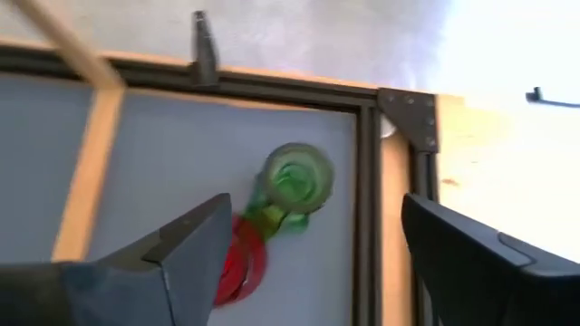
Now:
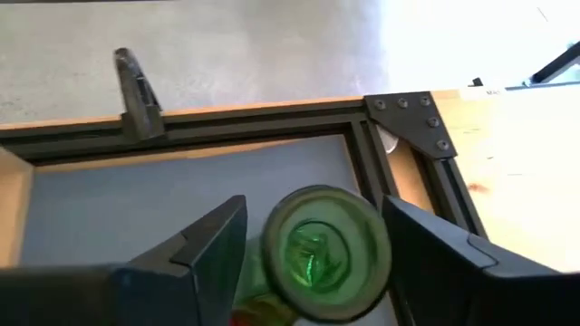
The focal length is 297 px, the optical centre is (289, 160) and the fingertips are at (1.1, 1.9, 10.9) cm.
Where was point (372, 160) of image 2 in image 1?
[369, 140]
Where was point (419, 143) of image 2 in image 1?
[411, 135]
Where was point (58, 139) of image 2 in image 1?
[147, 71]
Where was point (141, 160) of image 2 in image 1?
[196, 99]
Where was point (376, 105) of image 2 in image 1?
[386, 97]
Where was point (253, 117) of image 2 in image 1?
[286, 85]
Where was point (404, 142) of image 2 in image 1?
[400, 132]
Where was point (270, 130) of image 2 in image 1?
[297, 99]
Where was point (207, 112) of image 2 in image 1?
[253, 74]
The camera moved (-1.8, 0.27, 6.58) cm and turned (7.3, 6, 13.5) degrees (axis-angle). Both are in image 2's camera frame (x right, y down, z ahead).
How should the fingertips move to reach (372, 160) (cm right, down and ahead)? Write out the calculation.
Same point in image 1: (369, 140)
Lens distortion: small
Without the rotation = (369, 140) rotated by (-7.3, -6, -13.5) degrees = (334, 164)
Shift in x = 334 - 372 = -38 px
Pixels from centre = 334 - 289 = 45 px
Depth = (focal length * move right - pixels from centre * move ahead) / shift = (297 * (-1.8) - 45 * 6.58) / (-38) = (-534.6 - 296.1) / (-38) = -830.7 / (-38) = 21.9 cm
Right of the camera = (x - centre x) * depth / focal length = (372 - 289) * 21.9 / 297 = 6.1 cm
Down from the camera = (y - centre y) * depth / focal length = (160 - 160) * 21.9 / 297 = 0.0 cm
Offset = (right, down, depth) - fingertips = (6.1, 0.0, 21.9) - (1.1, 1.9, 10.9) = (5.0, -1.9, 11.0) cm
If I closed now, would that point be between the fingertips? no
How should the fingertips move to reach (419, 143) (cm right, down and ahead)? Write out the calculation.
Same point in image 1: (411, 135)
Lens distortion: small
Without the rotation = (411, 135) rotated by (-7.3, -6, -13.5) degrees = (371, 150)
Shift in x = 371 - 419 = -48 px
Pixels from centre = 371 - 289 = 82 px
Depth = (focal length * move right - pixels from centre * move ahead) / shift = (297 * (-1.8) - 82 * 6.58) / (-48) = (-534.6 - 539.56) / (-48) = -1074.16 / (-48) = 22.4 cm
Right of the camera = (x - centre x) * depth / focal length = (419 - 289) * 22.4 / 297 = 9.8 cm
Down from the camera = (y - centre y) * depth / focal length = (143 - 160) * 22.4 / 297 = -1.3 cm
Offset = (right, down, depth) - fingertips = (9.8, -1.3, 22.4) - (1.1, 1.9, 10.9) = (8.7, -3.2, 11.5) cm
If I closed now, would that point be between the fingertips? no
